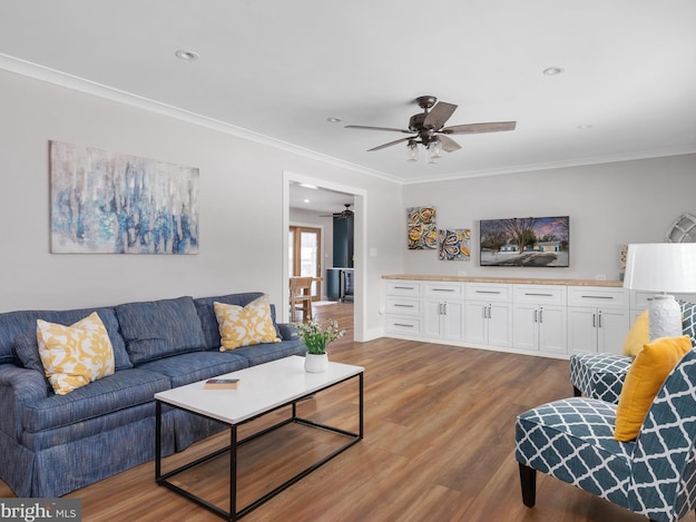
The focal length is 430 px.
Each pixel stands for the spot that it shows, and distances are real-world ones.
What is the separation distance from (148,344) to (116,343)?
215 millimetres

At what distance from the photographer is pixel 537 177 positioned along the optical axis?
5.88 m

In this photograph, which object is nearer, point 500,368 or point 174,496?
point 174,496

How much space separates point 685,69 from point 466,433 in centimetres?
292

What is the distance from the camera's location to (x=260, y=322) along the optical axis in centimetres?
369

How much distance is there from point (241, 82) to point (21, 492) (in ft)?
9.09

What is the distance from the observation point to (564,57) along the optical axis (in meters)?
2.71

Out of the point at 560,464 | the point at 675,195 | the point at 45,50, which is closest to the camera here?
the point at 560,464

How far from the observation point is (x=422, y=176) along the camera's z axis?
21.8 feet

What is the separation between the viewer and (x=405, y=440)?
114 inches

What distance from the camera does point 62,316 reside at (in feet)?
9.17

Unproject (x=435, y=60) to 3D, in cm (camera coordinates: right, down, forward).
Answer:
(57, -130, 276)

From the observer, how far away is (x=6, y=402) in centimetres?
228

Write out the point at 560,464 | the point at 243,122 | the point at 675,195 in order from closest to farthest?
the point at 560,464 < the point at 243,122 < the point at 675,195

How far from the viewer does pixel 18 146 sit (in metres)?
2.81

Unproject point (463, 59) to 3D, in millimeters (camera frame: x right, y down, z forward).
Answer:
(747, -1299, 2746)

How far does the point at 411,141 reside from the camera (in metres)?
3.60

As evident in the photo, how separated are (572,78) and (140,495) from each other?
3760mm

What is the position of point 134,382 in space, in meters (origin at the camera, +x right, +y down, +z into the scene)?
(-1.28, 0.73, 2.58)

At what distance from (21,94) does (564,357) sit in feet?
19.0

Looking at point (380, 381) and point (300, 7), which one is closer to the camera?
point (300, 7)

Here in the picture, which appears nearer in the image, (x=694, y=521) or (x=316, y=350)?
(x=694, y=521)

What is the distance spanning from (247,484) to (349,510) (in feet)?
1.98
